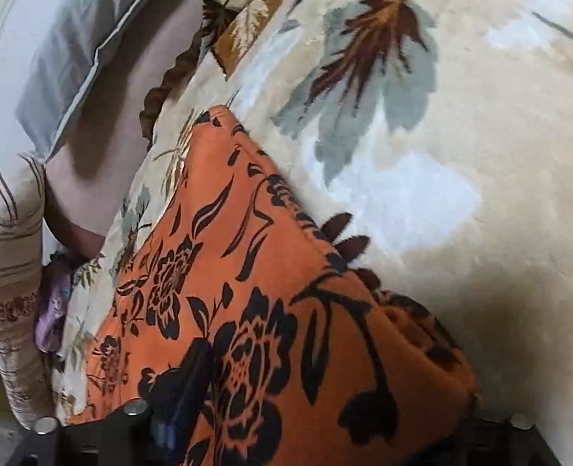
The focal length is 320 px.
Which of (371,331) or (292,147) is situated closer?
(371,331)

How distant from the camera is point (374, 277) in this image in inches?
4.86

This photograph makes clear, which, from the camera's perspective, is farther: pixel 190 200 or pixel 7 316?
pixel 7 316

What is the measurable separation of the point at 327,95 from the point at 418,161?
0.084 meters

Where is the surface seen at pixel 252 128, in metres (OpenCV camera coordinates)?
(-0.025, -0.078, 0.232)

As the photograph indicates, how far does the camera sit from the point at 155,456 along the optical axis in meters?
0.060

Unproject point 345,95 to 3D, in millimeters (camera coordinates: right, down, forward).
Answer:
(33, -78, 169)

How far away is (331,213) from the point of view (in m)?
0.153

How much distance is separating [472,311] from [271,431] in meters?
0.074

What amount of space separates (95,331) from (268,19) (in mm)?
533

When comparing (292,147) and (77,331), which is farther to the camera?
(77,331)

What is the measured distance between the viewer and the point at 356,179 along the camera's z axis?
0.481ft

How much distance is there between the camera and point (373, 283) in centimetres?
12.3

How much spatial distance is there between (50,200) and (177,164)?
0.380 metres

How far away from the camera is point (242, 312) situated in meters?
0.127

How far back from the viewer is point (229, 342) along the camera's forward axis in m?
0.128

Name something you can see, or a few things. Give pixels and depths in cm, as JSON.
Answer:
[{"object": "small purple cloth", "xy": [53, 314], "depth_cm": 53.8}, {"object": "grey pillow", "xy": [95, 35], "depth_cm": 33.9}, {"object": "blanket", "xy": [510, 204], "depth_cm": 8.8}, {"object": "striped bolster", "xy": [6, 225], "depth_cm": 37.9}]

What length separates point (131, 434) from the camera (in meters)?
0.061
